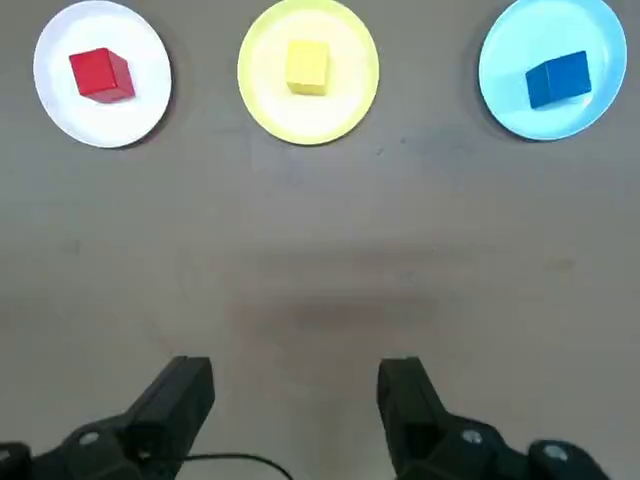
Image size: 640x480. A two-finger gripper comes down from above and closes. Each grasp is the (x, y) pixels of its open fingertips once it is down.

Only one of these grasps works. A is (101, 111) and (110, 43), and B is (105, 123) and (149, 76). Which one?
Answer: A

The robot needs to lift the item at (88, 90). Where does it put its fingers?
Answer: [[94, 106], [119, 49]]

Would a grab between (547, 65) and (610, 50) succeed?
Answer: No

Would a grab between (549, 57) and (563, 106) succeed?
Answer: Yes

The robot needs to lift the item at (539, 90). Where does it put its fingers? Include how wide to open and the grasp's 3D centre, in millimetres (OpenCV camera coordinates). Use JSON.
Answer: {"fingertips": [[550, 51], [557, 113]], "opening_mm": 78, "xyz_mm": [298, -208, 495]}

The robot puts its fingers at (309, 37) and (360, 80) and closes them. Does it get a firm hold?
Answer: No

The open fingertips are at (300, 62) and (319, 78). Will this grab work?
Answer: No

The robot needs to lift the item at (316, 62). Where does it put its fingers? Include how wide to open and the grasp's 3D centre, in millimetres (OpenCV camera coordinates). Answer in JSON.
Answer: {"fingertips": [[281, 69], [335, 73]], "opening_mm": 69, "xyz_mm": [-19, -222, 496]}

